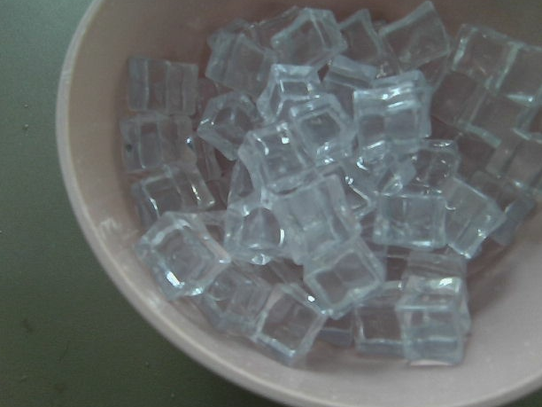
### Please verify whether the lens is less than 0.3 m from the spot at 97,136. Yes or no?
yes

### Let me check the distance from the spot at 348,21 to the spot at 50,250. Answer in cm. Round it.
roughly 19 cm

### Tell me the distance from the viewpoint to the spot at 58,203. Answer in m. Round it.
roughly 0.22 m

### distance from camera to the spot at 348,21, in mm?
roughly 209 mm

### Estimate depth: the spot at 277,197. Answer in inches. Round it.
roughly 7 in

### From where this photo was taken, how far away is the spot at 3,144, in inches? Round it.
roughly 9 in

